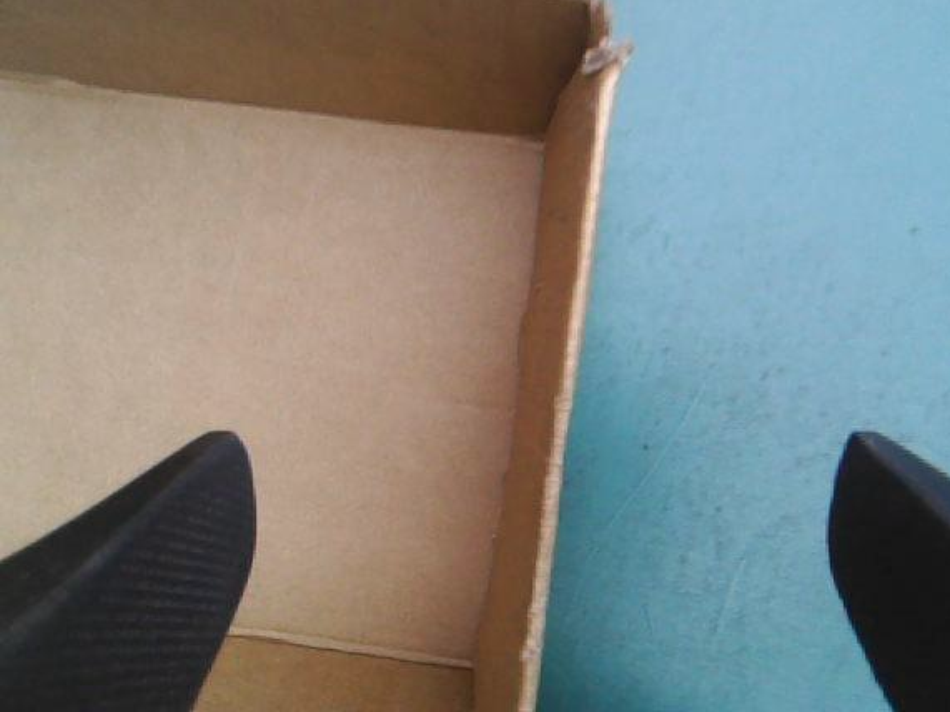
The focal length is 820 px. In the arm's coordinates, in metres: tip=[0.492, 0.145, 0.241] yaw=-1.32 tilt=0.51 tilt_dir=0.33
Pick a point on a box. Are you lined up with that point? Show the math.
Box: at (301, 175)
Where the gripper would land: (550, 439)
Error right in the image ≈ -0.087 m
Error up in the image ≈ 0.087 m
Image right, in the arm's axes = (cos(yaw), sin(yaw)) = (cos(-1.32), sin(-1.32)) = (0.248, -0.969)
Image up, in the arm's axes = (-sin(yaw), cos(yaw)) = (0.969, 0.248)
Move = error right × image right + error up × image up = -0.087 × (0.248, -0.969) + 0.087 × (0.969, 0.248) = (0.063, 0.106) m
New position = tip + move = (0.492, 0.145) + (0.063, 0.106) = (0.555, 0.251) m
Length of the move = √(0.063² + 0.106²) = 0.123 m
Lined up (within 0.02 m)? 0.123 ≥ 0.02, so no
